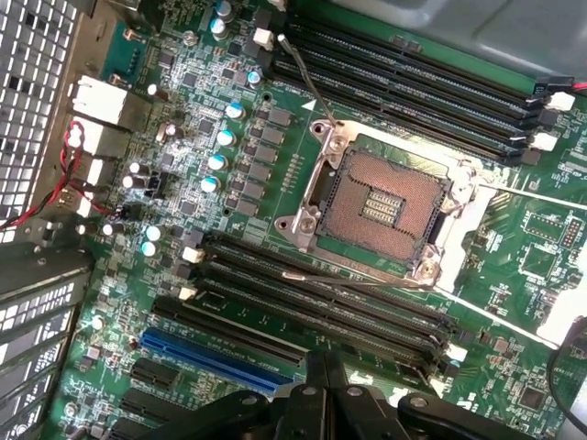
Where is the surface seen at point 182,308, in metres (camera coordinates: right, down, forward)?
(-0.062, 0.047, 0.202)

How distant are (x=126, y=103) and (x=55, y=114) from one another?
0.104 ft

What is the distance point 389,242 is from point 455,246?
0.111 ft

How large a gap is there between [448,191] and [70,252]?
0.699ft

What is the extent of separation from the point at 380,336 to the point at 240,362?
0.270 ft

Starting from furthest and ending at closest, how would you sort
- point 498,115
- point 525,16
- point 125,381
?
point 125,381 > point 498,115 > point 525,16

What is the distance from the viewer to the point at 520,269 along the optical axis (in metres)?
0.200

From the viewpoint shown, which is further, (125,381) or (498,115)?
(125,381)

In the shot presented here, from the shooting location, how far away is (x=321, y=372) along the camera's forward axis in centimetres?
12.3

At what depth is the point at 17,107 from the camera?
0.147m

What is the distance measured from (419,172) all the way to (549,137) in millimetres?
62

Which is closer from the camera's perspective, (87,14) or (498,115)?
(87,14)

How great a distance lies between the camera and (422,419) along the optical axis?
9.3 centimetres

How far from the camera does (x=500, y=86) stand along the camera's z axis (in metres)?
0.187

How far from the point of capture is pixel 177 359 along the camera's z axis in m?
0.215

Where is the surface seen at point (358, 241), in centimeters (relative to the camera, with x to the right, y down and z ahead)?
(3.6, 1.0, 20.0)

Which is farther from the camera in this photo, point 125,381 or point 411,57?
point 125,381

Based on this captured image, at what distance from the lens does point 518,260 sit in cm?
19.9

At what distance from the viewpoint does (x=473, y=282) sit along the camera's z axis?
20.2 centimetres

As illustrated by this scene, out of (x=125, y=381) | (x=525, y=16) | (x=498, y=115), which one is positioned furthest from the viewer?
(x=125, y=381)

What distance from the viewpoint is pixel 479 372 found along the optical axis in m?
0.207

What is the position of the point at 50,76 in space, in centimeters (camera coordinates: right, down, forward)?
(-10.7, -6.5, 15.8)

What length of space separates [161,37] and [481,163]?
0.617 feet
